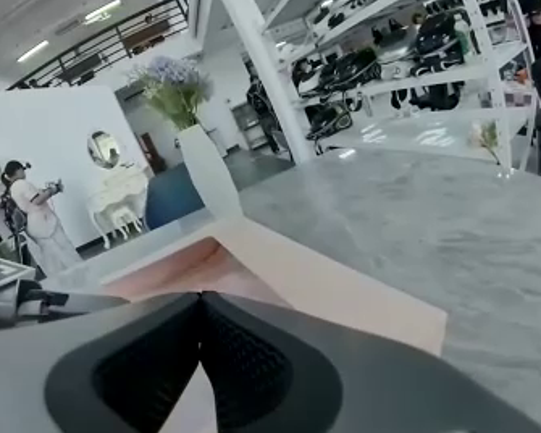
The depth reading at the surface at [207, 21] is 2.83 metres.
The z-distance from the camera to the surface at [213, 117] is 5.20 metres.
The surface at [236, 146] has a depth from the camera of 5.66 metres.
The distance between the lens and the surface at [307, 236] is 0.38 metres.
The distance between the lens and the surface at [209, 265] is 0.34 metres.
